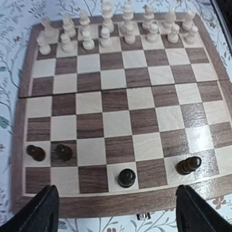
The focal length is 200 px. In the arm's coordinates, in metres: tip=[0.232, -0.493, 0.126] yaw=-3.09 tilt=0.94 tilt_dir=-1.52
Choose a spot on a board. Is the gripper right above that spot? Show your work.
Board: pixel (133, 110)
Going straight down, the gripper lands at: (117, 195)
Gap right in the picture ≈ 0.018 m
Gap up in the picture ≈ 0.095 m
Picture right, in the arm's axes = (cos(yaw), sin(yaw)) = (cos(-3.09), sin(-3.09)) = (-0.999, -0.052)
Picture up, in the arm's axes = (-sin(yaw), cos(yaw)) = (0.052, -0.999)
Move = gap right * picture right + gap up * picture up = 0.018 * (-0.999, -0.052) + 0.095 * (0.052, -0.999) = (-0.013, -0.096) m
Goal = tip + move = (0.232, -0.493) + (-0.013, -0.096) = (0.219, -0.589) m
Distance to move = sqrt((-0.013)^2 + (-0.096)^2) = 0.097 m
Lined up (within 0.02 m)? 0.097 >= 0.02, so no
